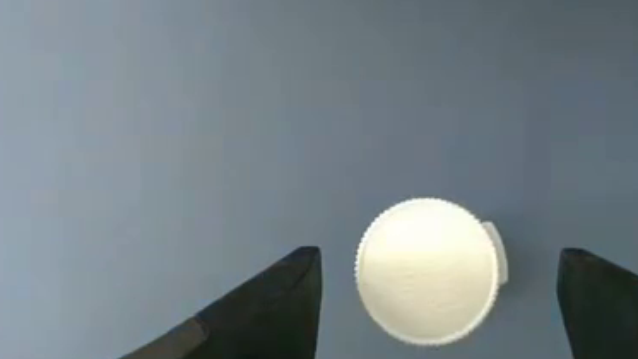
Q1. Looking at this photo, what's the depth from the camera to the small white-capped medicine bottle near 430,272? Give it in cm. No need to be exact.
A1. 9 centimetres or so.

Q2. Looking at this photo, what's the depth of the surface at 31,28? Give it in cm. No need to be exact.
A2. 21 centimetres or so.

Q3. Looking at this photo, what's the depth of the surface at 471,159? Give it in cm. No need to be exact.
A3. 15 centimetres or so.

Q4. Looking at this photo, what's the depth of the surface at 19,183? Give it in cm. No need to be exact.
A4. 20 centimetres or so.

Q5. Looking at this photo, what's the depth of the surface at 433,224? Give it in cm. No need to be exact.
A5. 9 centimetres or so.

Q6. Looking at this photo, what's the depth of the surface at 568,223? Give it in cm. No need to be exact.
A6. 14 centimetres or so.

